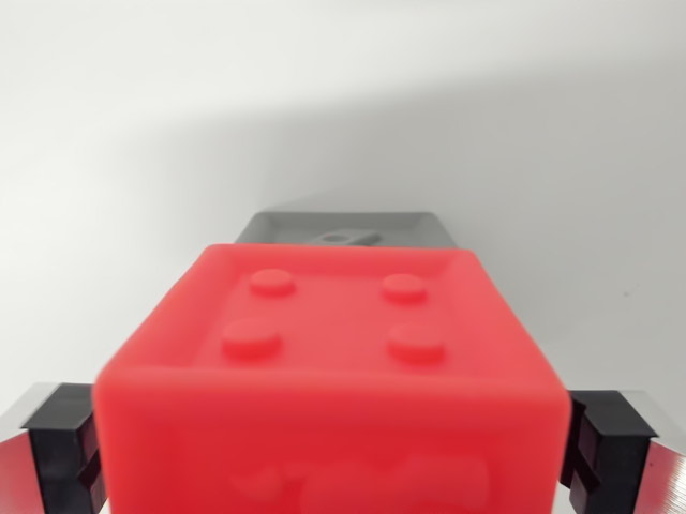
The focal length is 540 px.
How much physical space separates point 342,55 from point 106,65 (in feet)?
0.217

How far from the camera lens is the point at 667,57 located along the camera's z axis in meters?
0.152

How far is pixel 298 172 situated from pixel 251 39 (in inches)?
1.53

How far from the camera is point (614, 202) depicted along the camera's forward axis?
16.5 cm

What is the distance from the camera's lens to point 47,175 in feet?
0.534

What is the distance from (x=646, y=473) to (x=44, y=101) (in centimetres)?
17.2

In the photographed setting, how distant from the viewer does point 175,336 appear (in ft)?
0.233

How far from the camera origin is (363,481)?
0.066 metres

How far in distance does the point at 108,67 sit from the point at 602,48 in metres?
0.138

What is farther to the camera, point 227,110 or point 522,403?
point 227,110

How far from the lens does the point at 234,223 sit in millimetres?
167

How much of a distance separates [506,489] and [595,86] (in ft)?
0.418

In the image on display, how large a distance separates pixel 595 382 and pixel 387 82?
0.119 meters

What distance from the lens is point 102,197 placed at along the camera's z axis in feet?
0.540

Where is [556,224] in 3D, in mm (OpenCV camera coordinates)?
(63, -11, 167)

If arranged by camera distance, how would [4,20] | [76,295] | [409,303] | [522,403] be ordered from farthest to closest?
[76,295], [4,20], [409,303], [522,403]

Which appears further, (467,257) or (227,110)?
(227,110)

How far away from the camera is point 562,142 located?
159mm

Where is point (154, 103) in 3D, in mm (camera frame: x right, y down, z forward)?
(-56, -45, 156)

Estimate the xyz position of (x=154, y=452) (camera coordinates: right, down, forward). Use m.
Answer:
(-0.023, 0.023, 0.064)

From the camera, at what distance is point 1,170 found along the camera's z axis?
16.2 centimetres

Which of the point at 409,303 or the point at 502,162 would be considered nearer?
the point at 409,303

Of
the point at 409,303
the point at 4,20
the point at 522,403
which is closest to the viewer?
the point at 522,403
